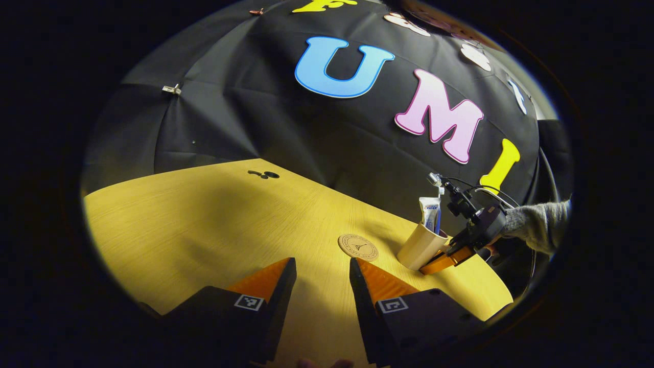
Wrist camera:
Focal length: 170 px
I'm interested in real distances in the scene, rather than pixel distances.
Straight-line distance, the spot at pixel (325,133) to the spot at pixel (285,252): 47cm.
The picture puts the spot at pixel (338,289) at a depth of 18cm.
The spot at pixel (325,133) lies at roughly 55cm from the camera.
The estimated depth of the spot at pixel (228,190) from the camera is 32cm.
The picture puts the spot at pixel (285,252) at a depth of 22cm.
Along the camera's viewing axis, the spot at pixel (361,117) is 50cm out.
